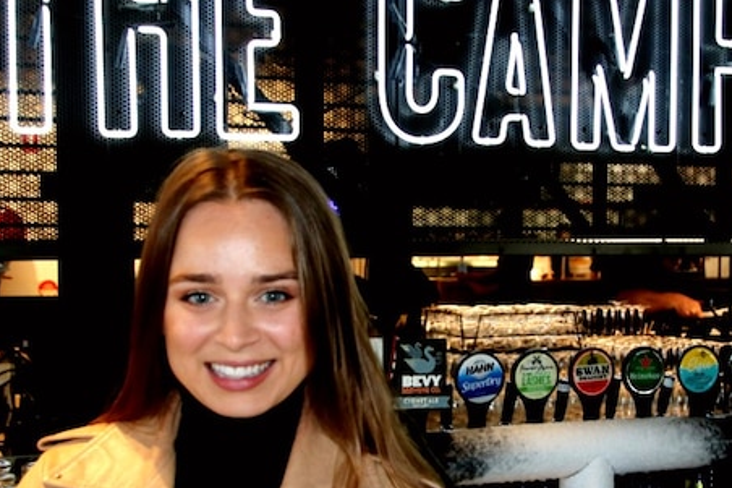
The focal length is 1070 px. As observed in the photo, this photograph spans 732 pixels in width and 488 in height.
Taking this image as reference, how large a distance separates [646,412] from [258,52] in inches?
70.1

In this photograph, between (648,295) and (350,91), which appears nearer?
(350,91)

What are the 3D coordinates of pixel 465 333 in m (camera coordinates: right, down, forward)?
(0.38, 0.34, 4.06)

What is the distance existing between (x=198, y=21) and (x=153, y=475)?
2.38 meters

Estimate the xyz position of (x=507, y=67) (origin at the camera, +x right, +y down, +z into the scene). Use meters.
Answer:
(0.51, -0.64, 3.85)

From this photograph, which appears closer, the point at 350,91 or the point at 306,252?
the point at 306,252

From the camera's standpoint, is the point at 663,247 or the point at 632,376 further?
the point at 663,247

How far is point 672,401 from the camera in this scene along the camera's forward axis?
3.27 meters

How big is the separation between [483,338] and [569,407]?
81 cm

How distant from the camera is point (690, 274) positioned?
818cm

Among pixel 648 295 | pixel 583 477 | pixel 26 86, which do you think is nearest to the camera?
pixel 583 477

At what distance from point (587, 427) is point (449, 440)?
279 millimetres

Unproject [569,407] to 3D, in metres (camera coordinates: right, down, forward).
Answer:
(0.64, 0.51, 3.28)

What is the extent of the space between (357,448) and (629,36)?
285 centimetres

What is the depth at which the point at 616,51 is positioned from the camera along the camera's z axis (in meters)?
3.92

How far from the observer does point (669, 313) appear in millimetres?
4932

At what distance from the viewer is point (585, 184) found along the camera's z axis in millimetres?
4080

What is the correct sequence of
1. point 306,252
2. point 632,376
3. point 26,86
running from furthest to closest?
point 26,86
point 632,376
point 306,252

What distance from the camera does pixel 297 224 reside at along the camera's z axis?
1.46 metres

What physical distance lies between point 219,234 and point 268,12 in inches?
91.6

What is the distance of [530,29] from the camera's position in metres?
3.88

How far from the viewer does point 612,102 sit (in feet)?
13.1

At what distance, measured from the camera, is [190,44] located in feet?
11.8
